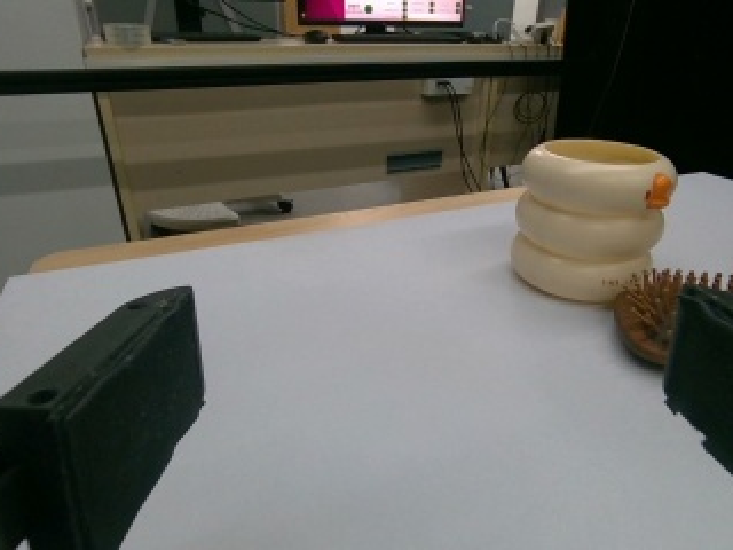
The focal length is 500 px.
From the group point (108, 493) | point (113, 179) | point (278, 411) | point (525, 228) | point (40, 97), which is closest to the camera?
point (108, 493)

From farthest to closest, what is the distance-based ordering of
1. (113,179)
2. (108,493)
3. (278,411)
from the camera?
(113,179), (278,411), (108,493)

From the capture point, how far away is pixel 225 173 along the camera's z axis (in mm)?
1465

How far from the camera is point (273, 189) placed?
5.068 ft

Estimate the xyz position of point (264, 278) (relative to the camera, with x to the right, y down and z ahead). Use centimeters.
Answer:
(-7.9, 0.3, 39.2)

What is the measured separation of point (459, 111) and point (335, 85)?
1.455ft

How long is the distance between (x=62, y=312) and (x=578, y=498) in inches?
13.16

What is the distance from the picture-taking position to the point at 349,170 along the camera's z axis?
1614mm

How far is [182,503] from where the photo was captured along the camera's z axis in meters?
0.21

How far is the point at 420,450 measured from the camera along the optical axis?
0.23 meters

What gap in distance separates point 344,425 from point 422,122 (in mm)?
1508

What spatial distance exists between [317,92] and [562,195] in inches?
49.54

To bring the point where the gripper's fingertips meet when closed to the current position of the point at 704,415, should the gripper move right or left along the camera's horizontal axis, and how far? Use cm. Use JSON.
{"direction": "right", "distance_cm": 4.4}

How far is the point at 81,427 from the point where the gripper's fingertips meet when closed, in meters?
0.07

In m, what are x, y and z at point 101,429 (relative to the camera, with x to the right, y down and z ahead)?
(-0.034, 0.020, 0.065)

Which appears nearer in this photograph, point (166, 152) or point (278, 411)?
point (278, 411)

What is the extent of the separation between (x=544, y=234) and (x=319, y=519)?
241mm

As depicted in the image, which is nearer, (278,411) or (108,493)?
(108,493)

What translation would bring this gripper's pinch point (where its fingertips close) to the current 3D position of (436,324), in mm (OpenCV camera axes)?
(34, 25, 217)

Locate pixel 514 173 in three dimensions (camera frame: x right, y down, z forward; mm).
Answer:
(561, -387, 1870)

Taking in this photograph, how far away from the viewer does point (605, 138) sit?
4.820 ft

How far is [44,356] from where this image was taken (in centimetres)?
29.9

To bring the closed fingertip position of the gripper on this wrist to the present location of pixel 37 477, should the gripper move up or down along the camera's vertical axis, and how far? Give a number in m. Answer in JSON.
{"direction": "down", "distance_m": 0.016}

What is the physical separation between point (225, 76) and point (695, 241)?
0.93 metres

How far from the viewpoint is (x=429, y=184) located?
1.75m

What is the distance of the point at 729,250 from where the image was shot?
17.33 inches

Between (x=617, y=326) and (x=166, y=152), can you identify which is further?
(x=166, y=152)
